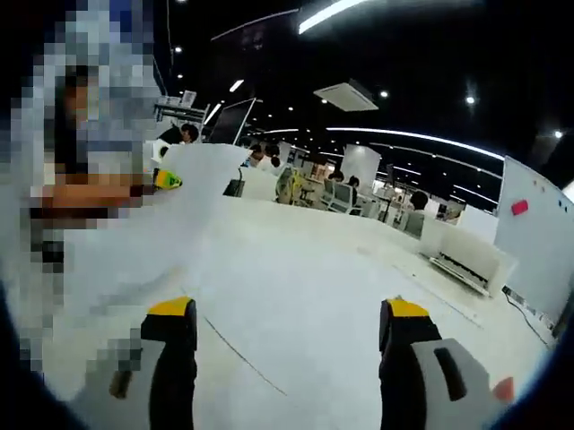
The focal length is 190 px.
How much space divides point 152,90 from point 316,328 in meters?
4.685

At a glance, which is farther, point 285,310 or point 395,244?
point 395,244

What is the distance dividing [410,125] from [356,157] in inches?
80.62

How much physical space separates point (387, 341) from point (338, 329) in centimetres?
11.4

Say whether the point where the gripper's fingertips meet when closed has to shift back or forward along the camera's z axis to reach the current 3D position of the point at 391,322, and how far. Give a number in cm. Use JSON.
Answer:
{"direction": "back", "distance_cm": 5.2}

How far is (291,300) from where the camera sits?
20.1cm

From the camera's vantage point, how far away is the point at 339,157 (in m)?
5.123

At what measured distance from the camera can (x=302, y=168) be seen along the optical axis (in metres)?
4.878

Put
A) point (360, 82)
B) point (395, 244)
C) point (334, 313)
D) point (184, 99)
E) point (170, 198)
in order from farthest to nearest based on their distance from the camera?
point (184, 99) → point (360, 82) → point (395, 244) → point (170, 198) → point (334, 313)

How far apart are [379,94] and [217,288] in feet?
12.088

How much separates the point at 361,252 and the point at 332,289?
0.722 ft

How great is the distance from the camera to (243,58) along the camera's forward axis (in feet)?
7.933

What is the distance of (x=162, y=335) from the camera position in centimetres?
6.0

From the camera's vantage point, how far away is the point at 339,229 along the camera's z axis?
58.0 centimetres

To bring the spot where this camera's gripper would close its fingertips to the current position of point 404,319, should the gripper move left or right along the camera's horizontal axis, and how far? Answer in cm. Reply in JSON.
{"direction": "right", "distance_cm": 5.1}

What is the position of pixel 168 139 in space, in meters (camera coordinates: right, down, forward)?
(-1.458, -0.953, 1.806)

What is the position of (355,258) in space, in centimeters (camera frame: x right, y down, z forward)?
(14.5, 8.8, 37.9)

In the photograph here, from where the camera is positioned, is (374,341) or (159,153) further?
(159,153)

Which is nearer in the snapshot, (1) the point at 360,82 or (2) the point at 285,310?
(2) the point at 285,310

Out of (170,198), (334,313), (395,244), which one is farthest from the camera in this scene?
(395,244)

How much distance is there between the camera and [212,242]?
0.278 m

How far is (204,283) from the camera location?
0.183 m

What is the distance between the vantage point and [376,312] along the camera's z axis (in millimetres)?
209

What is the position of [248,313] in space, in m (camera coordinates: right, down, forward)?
(-0.038, 0.094, 0.165)

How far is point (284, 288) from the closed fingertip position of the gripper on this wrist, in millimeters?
100

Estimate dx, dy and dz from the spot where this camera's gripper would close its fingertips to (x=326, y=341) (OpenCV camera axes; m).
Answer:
(0.025, 0.064, 0.022)

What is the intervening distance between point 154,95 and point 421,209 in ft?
17.753
